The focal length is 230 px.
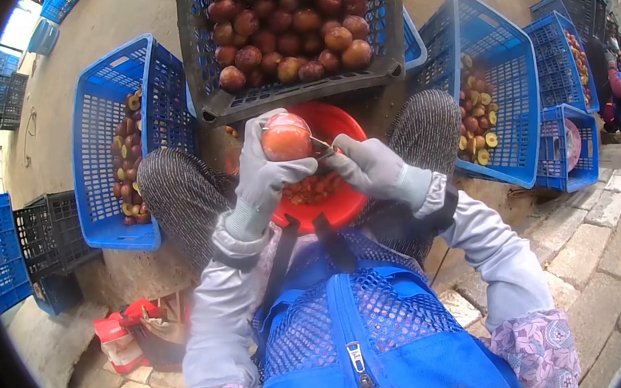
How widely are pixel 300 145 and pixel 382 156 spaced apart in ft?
0.32

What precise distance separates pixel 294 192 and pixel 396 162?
0.41m

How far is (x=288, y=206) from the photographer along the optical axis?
2.096ft

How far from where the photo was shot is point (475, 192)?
76.5 cm

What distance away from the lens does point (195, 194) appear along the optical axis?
318mm

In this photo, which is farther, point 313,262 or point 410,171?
point 313,262

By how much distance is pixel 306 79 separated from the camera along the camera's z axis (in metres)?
0.41

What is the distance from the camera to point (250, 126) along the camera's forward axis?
0.26m

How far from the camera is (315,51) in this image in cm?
44.8

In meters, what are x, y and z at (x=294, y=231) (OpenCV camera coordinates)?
(-0.032, 0.073, 0.454)

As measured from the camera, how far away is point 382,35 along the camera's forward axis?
0.34 metres

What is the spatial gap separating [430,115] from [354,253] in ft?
0.79

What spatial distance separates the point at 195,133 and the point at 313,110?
436 mm

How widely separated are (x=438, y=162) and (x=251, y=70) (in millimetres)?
396

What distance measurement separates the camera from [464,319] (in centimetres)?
48.2

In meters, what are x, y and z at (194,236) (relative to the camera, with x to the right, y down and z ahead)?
(-0.175, 0.065, 0.315)

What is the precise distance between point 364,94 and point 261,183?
616mm

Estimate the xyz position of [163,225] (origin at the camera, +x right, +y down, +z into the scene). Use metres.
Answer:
(-0.225, 0.051, 0.303)

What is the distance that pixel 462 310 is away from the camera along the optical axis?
1.717 ft
